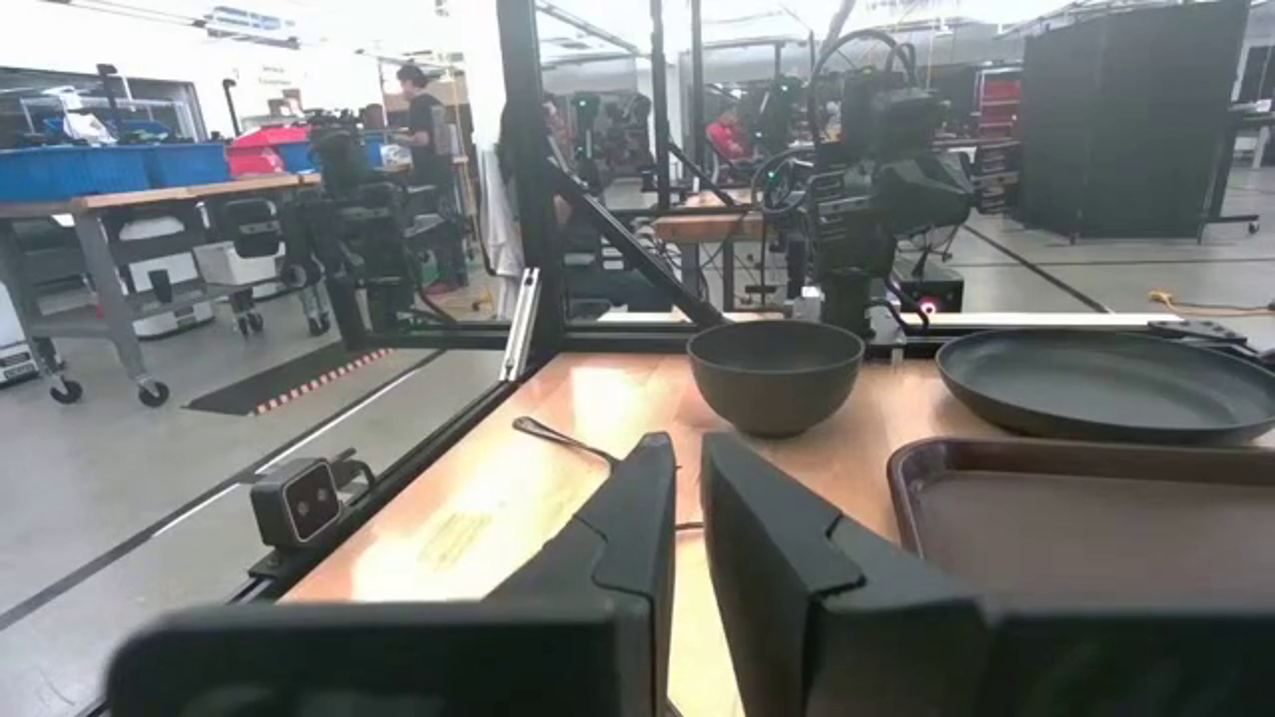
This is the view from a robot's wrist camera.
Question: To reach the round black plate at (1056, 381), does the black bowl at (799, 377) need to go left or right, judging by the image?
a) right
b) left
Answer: a

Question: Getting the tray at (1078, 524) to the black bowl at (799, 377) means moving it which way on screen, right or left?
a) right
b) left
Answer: b

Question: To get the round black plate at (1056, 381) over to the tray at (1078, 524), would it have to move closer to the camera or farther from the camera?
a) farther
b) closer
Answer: b

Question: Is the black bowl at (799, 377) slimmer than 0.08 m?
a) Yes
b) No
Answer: b

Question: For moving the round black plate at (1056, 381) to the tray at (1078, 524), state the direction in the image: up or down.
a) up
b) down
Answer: b

